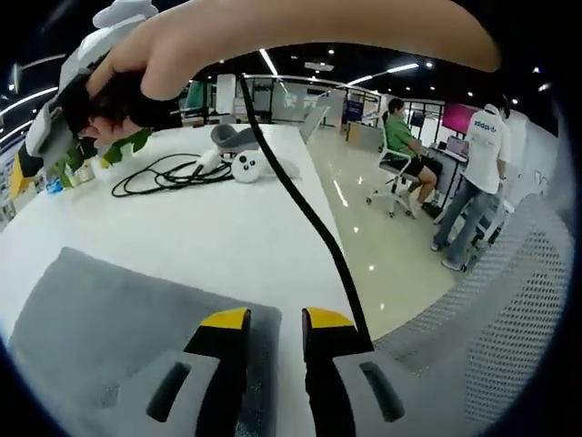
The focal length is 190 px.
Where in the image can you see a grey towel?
(100,309)

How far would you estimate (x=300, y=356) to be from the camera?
0.116 m

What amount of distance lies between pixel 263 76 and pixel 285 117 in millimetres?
1635

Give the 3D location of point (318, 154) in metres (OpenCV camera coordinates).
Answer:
(0.677, -1.314, 3.600)

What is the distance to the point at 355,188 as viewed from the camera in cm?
240.8

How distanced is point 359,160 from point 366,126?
1.724 m

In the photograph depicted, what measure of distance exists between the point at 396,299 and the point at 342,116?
228.63 inches

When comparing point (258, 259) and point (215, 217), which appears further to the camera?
point (215, 217)

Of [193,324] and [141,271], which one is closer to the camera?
[193,324]

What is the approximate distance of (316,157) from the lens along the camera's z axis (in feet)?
11.090

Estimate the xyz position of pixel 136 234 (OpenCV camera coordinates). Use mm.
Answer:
(-202, 18, 207)

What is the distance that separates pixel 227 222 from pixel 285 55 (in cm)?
618.5

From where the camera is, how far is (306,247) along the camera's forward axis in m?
0.223

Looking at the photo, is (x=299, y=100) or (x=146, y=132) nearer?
(x=146, y=132)

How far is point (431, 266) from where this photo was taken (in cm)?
126.6

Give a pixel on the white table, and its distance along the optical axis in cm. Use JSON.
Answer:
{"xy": [218, 237], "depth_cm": 22.3}

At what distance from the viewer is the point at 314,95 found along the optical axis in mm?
5168

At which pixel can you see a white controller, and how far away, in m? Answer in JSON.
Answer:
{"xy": [245, 166], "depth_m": 0.358}

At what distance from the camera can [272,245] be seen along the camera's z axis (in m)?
0.220

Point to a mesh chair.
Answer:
[491,319]

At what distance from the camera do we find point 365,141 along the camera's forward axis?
4523 millimetres

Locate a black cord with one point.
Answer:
(313, 218)
